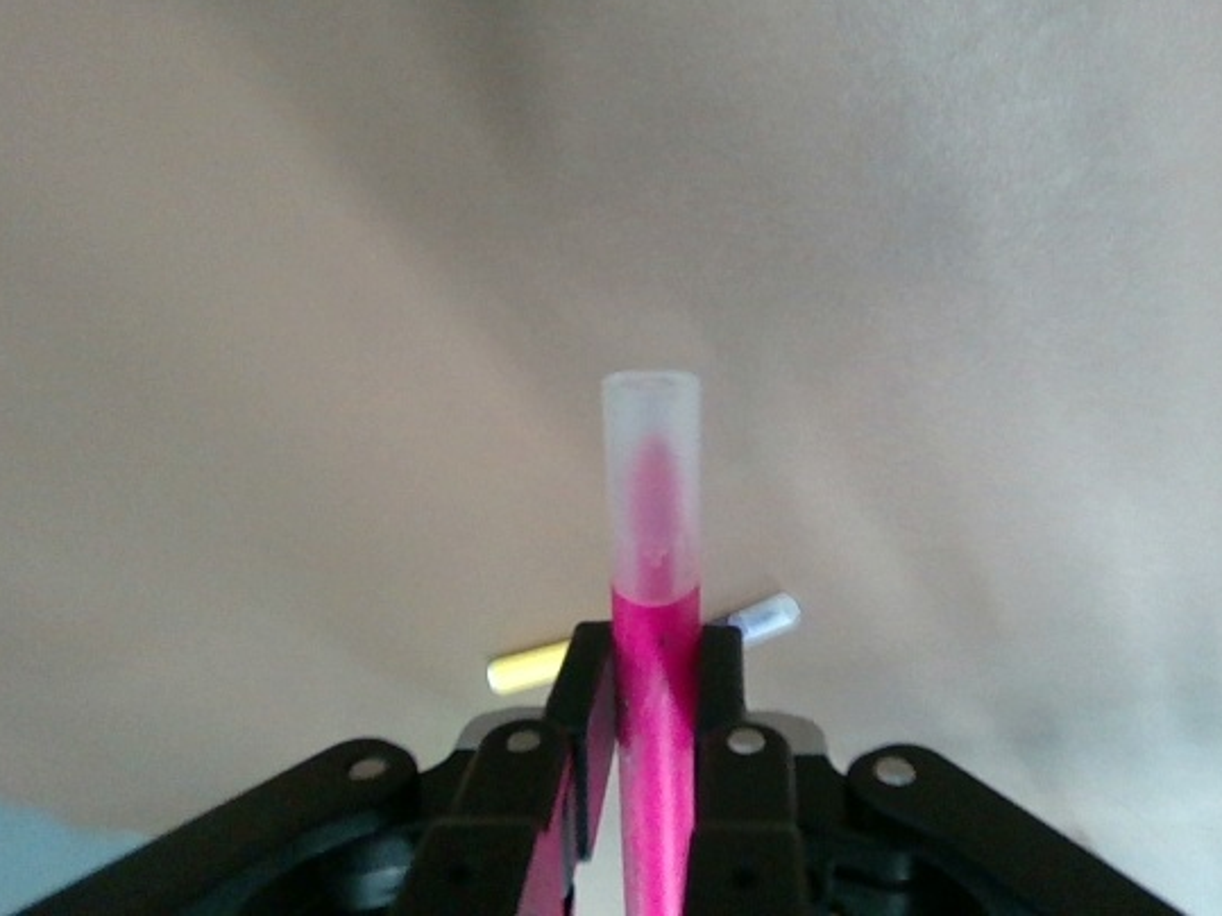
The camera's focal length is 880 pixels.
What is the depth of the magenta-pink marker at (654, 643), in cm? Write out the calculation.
Actual span: about 1.4 cm
Opposite edges: (615, 643), (697, 643)
Apparent span = 697 - 615 = 82 px
Depth = focal length * actual span / apparent span = 880 * 1.4 / 82 = 15.0 cm
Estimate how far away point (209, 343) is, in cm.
33.1
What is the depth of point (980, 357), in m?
0.32
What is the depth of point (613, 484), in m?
0.15
